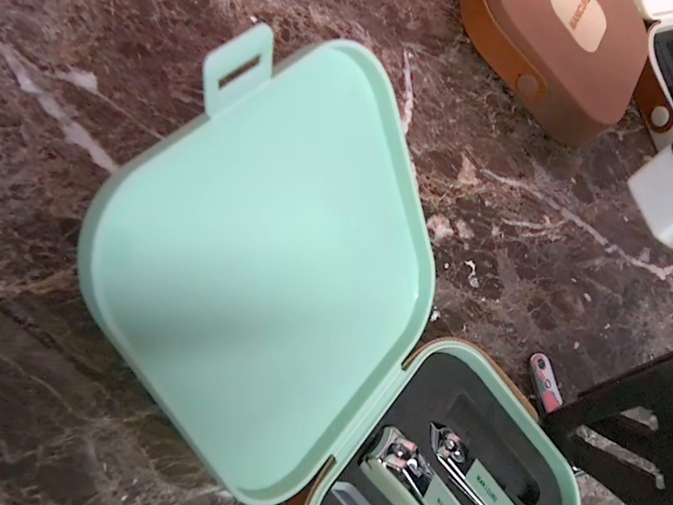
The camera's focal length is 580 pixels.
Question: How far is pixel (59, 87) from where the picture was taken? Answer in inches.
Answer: 8.6

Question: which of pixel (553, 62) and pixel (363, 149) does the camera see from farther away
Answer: pixel (553, 62)

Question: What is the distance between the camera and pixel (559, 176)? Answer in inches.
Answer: 12.6

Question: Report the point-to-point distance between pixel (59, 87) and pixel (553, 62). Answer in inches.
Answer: 8.7

